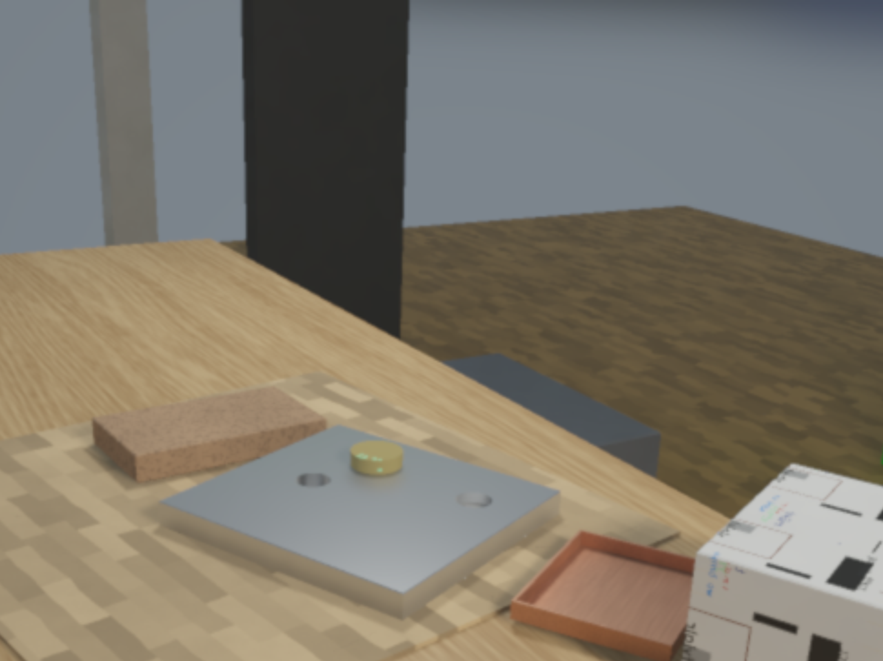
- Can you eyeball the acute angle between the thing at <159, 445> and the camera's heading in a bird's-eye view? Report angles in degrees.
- approx. 54°
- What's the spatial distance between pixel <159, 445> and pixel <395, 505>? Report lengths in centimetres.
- approx. 15.4 cm
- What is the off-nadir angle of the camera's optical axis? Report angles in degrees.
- approx. 74°
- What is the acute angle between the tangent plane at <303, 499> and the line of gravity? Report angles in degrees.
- approx. 90°
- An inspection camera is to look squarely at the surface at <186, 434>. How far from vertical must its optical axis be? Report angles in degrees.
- approx. 0°
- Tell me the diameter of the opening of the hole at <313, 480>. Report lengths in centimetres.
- approx. 2.0 cm
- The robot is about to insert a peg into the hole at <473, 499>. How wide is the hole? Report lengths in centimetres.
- approx. 2.0 cm
